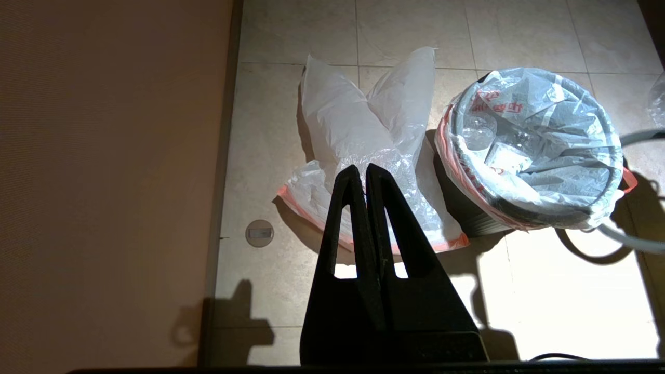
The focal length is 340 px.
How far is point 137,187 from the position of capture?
400mm

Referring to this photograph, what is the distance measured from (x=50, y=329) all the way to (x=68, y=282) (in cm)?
3.7

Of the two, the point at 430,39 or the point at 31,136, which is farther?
the point at 430,39

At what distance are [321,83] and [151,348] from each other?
582 mm

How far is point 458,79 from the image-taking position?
97.4 cm

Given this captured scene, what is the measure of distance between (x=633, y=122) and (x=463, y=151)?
0.783 m

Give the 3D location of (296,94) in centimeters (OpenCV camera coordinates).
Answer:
(-10.2, -25.5, 90.8)

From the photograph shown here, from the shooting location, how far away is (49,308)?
26.9cm

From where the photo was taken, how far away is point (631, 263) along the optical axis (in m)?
0.748

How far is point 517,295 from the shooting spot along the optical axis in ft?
2.307

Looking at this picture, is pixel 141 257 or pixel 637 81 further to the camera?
pixel 637 81

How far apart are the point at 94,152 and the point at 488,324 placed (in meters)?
0.713

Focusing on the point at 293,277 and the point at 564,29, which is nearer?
the point at 293,277

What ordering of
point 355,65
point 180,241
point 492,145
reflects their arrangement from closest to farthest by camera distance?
point 180,241 < point 492,145 < point 355,65

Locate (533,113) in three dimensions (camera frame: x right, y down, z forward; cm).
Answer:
(34.0, -13.3, 59.0)

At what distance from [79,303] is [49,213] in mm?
90

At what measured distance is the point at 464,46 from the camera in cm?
102.9

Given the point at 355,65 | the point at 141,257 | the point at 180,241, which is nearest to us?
the point at 141,257

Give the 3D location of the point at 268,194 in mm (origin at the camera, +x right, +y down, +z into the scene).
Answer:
(-155, 9, 798)

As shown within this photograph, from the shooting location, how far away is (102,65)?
1.086 ft

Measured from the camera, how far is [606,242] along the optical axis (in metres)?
0.759

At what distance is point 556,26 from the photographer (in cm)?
109.4

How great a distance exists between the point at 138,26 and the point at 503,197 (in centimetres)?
51.5
